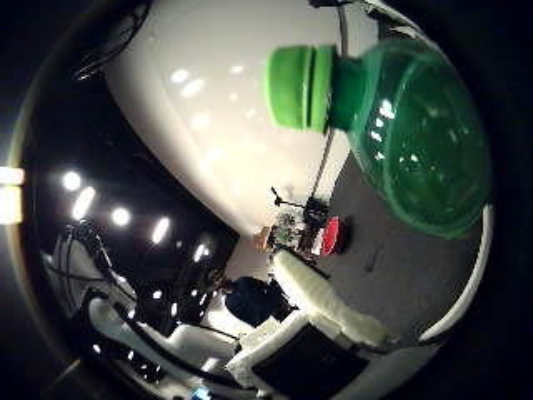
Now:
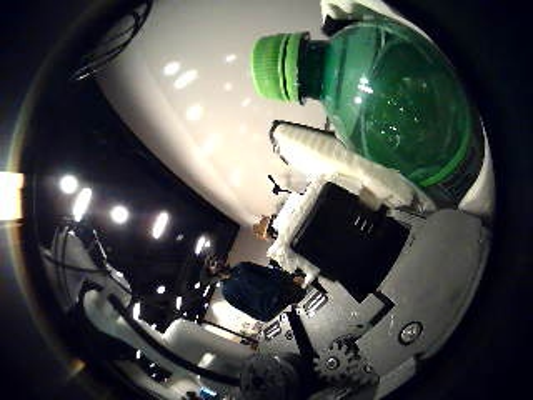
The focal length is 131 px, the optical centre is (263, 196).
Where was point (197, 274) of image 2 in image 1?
[195, 281]
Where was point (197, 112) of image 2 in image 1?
[202, 121]
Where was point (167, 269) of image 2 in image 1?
[165, 274]
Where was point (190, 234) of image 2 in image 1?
[190, 241]
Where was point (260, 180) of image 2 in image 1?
[262, 192]
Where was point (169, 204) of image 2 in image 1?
[170, 210]
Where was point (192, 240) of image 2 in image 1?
[191, 247]
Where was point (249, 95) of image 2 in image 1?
[254, 107]
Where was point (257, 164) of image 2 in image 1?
[259, 176]
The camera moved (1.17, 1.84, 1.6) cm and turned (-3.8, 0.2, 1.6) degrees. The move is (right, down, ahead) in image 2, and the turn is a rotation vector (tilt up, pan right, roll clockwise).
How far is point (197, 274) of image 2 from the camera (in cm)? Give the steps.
In image 1: (195, 281)
Lens distortion: too large to triangulate
Depth by eye ≈ 400.5 cm
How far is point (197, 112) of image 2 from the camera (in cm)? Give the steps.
In image 1: (202, 121)
Lens distortion: too large to triangulate
Depth by eye ≈ 90.0 cm
